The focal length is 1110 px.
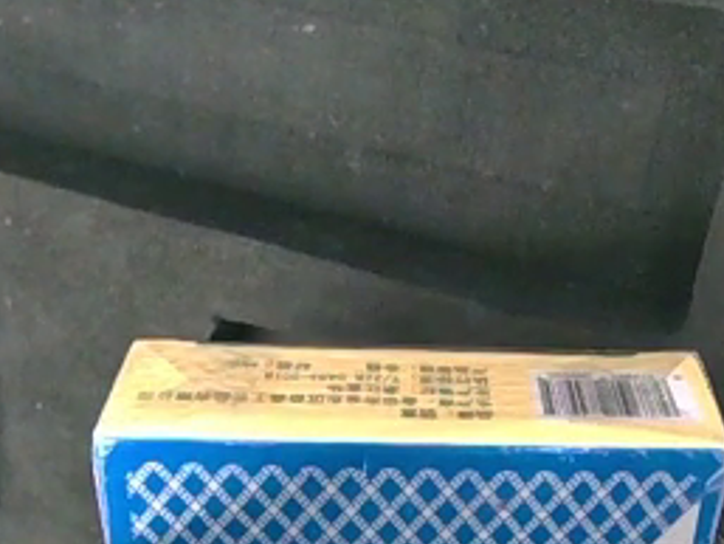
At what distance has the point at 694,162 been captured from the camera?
0.497 ft

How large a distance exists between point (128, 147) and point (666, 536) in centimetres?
11.5

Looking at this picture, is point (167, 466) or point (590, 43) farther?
point (590, 43)

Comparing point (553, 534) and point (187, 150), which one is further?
point (187, 150)

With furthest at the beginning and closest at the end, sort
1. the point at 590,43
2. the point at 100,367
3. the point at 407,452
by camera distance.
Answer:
the point at 100,367, the point at 590,43, the point at 407,452

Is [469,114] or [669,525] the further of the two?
[469,114]

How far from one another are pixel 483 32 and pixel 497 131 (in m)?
0.014

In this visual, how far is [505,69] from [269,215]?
0.042 metres

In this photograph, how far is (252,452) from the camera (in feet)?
0.357

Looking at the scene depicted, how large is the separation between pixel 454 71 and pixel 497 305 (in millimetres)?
37

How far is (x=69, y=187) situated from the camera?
174 millimetres

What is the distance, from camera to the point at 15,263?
17.9cm

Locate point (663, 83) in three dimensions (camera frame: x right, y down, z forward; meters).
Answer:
(0.041, -0.026, 0.151)

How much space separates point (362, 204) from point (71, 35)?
56 mm

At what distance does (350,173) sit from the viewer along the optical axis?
0.174 meters

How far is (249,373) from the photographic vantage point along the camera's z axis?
0.392ft

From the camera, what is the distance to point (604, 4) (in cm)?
15.2

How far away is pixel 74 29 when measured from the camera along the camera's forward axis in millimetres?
188

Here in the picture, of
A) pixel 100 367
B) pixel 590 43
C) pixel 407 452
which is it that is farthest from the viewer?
pixel 100 367

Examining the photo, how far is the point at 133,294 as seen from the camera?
0.171 m

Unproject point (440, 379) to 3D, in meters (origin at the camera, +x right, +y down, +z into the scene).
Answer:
(0.009, 0.011, 0.118)

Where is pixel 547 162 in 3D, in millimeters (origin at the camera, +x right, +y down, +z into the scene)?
(27, -16, 160)
